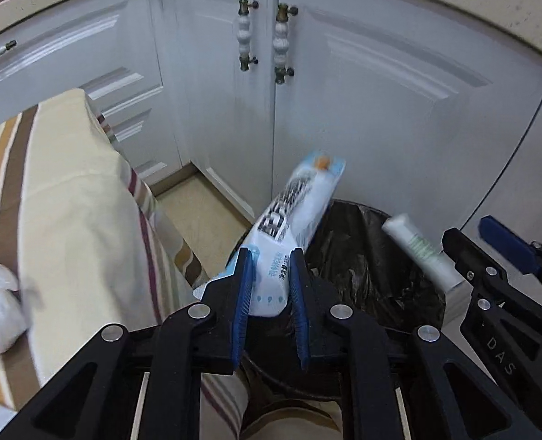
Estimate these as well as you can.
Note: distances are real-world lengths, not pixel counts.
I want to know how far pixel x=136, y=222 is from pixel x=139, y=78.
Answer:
59.0 cm
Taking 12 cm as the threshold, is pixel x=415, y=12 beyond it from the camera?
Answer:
yes
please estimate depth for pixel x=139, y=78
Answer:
61.0 cm
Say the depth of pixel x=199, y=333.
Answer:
7.3 cm
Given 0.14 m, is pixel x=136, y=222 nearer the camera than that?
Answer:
no
